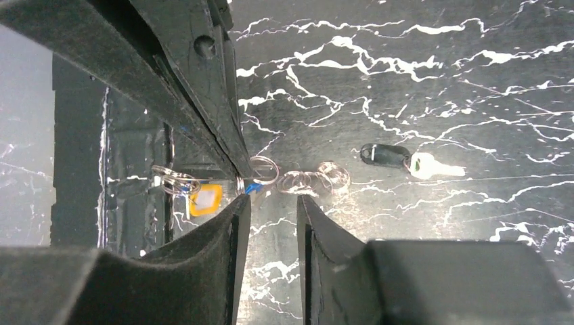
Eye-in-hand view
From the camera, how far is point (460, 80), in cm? 30.2 cm
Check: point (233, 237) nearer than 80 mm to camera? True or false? false
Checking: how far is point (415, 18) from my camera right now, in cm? 31.2 cm
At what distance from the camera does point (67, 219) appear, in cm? 29.8 cm
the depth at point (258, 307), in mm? 281 mm
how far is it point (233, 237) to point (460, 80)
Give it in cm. 29.8 cm
